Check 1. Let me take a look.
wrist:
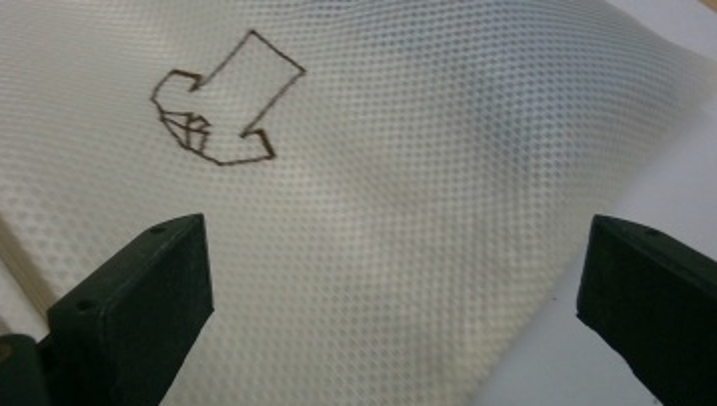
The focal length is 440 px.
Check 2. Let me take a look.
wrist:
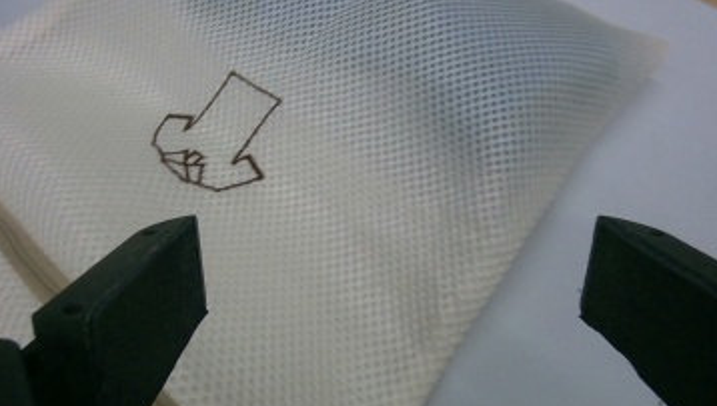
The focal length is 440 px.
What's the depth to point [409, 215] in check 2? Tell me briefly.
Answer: Roughly 19.5 centimetres from the viewpoint.
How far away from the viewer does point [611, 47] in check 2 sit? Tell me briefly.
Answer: 22.2 centimetres or so.
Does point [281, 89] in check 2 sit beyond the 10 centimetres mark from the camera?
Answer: yes
